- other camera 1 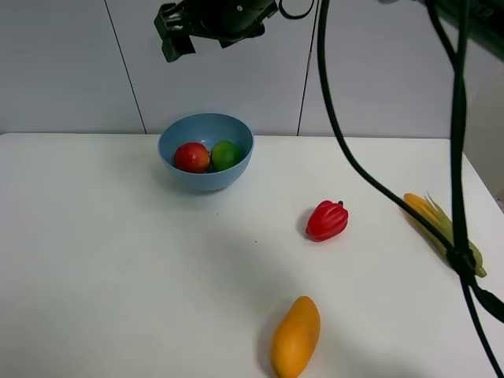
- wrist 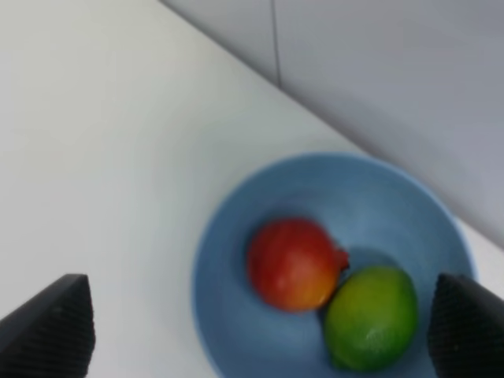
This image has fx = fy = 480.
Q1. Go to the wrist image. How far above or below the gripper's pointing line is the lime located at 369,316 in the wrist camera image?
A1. 0.150 m down

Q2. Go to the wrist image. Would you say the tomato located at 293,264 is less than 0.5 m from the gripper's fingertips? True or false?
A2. true

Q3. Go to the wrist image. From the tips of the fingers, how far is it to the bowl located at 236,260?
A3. around 0.298 m

